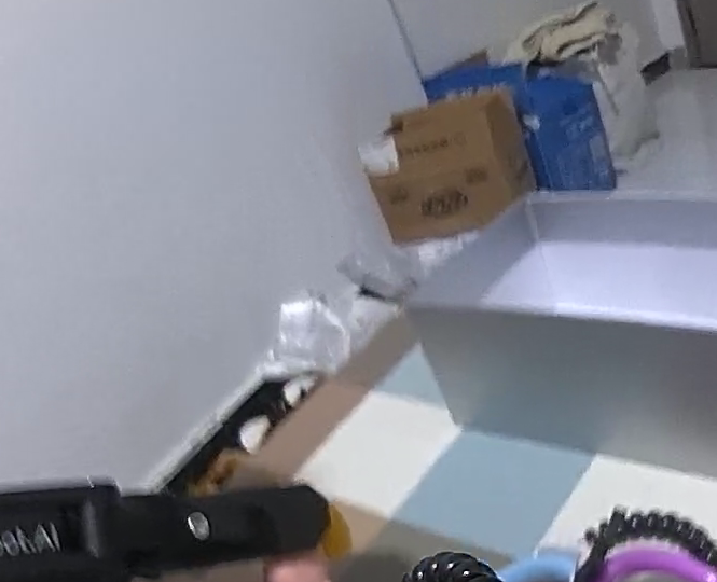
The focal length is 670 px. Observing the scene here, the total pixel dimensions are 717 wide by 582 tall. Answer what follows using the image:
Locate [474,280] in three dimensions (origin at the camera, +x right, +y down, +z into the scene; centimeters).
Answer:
(5.0, -0.5, 28.7)

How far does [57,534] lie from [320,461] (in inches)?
7.60

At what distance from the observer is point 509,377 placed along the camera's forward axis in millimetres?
240

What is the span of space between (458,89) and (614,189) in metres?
0.436

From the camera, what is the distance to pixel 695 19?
2.186 m

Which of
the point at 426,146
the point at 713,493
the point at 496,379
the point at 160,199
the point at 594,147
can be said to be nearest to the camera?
the point at 713,493

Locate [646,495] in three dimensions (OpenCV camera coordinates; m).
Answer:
(0.098, 0.068, 0.203)

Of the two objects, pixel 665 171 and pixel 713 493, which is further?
pixel 665 171

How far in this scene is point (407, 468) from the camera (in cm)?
26.9

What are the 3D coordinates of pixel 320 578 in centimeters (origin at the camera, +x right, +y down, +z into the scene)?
(-1.2, 7.6, 16.8)

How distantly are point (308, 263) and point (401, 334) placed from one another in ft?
2.950

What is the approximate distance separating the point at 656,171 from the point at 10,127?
1.365 meters

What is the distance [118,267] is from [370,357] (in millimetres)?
769

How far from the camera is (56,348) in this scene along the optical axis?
0.951 meters

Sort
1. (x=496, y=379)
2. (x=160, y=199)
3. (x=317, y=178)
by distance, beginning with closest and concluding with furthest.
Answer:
(x=496, y=379)
(x=160, y=199)
(x=317, y=178)

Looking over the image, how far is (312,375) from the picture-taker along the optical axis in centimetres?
115.6

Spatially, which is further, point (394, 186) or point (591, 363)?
point (394, 186)

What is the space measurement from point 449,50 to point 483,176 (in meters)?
0.499

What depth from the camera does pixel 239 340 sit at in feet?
3.838

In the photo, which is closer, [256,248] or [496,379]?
[496,379]

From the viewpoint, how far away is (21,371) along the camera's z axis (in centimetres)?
91.1

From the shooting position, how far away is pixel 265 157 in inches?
46.63

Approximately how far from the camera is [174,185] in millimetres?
1073
